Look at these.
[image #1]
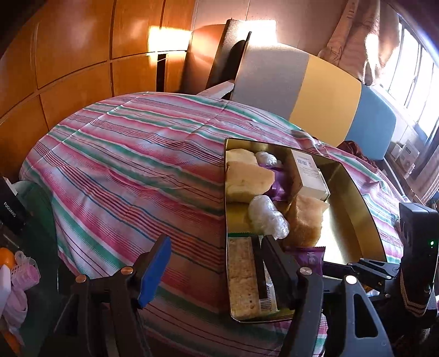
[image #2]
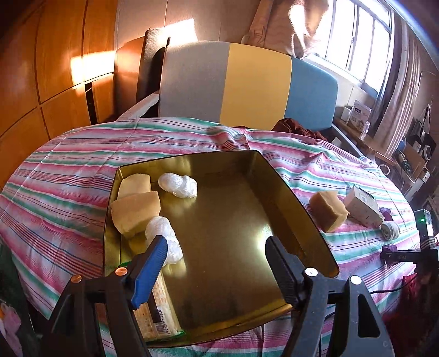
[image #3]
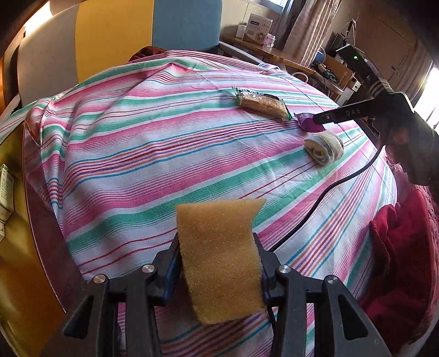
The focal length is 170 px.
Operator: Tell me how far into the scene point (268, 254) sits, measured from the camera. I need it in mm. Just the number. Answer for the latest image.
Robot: 87
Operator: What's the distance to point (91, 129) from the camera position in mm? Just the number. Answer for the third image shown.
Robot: 161
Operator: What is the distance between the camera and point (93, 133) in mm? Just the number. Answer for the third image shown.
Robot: 157
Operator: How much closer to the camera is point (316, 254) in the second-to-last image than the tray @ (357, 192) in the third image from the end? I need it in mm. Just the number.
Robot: 47
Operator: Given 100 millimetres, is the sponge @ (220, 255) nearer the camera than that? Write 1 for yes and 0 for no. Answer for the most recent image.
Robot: 1
